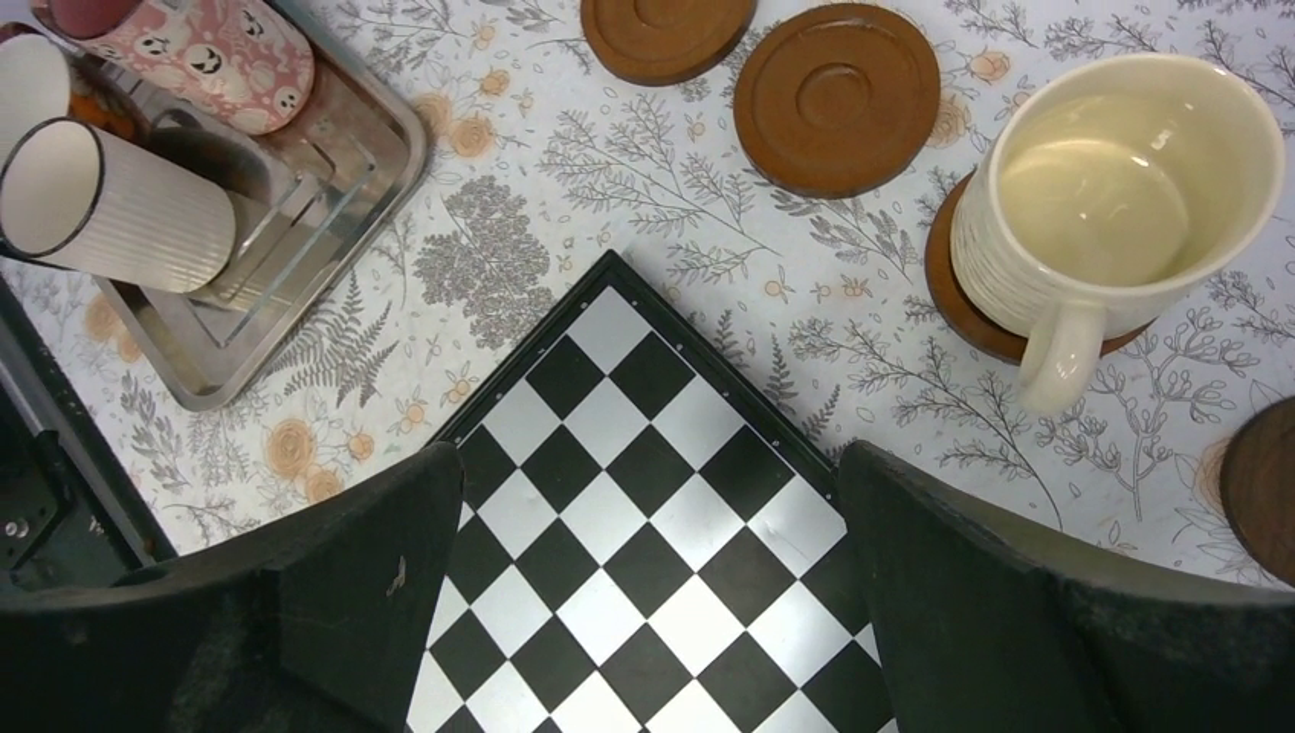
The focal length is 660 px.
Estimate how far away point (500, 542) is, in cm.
36.2
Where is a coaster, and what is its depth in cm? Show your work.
Pixel: (839, 80)
Endpoints: (735, 101), (938, 101)
Apparent size = 938 − 735 = 203 px
Actual size ≈ 10.7 cm
Distance = focal length × actual size ÷ apparent size = 660 × 10.7 ÷ 203 = 34.8 cm
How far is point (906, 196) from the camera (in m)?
0.348
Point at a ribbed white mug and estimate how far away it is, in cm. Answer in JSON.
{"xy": [1068, 312], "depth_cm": 24.6}
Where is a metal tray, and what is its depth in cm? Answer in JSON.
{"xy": [316, 179], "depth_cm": 46.1}
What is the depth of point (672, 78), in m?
0.390
